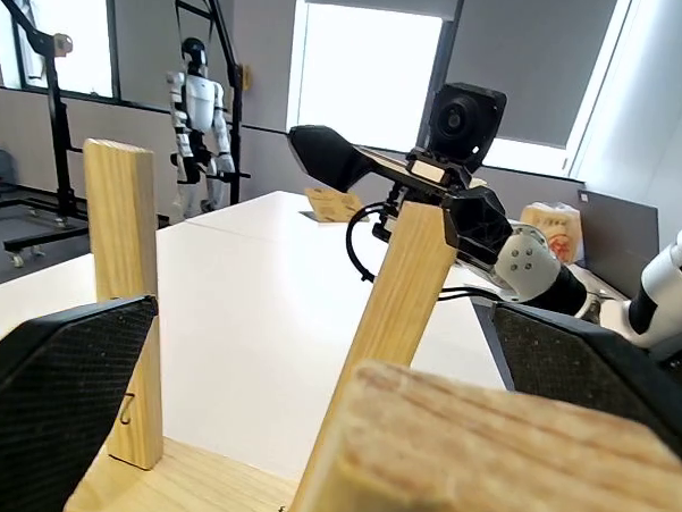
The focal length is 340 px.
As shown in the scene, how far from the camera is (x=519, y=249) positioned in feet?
0.990

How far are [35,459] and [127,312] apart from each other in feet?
0.113

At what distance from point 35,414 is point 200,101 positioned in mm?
2086

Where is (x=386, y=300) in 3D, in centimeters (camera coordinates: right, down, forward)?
(1.7, 1.7, 13.1)

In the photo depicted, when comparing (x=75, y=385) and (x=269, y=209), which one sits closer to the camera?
(x=75, y=385)

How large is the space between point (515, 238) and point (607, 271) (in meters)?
0.801

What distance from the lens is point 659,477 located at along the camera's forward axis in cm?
4.5

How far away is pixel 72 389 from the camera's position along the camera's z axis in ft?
0.201

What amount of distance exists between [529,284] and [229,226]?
714 mm

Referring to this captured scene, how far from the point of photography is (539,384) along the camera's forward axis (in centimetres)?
7.4

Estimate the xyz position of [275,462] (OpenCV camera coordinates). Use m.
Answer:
(-0.055, 0.174, 0.278)

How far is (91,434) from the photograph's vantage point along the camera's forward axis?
0.067 meters

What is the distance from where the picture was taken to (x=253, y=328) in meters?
0.461

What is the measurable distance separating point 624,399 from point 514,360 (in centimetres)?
3.3

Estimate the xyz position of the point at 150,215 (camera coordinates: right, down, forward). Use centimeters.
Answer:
(-9.8, -2.1, 17.6)

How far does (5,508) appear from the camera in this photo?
45mm

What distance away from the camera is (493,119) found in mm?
252

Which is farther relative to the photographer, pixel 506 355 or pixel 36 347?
pixel 506 355

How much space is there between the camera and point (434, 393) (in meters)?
0.059

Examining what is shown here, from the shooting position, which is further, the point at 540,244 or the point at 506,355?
the point at 540,244

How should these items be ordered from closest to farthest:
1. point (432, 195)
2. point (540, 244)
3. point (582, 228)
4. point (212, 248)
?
point (432, 195) < point (540, 244) < point (212, 248) < point (582, 228)

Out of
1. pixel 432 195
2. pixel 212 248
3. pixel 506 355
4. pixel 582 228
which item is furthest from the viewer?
pixel 582 228

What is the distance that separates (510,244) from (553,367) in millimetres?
255
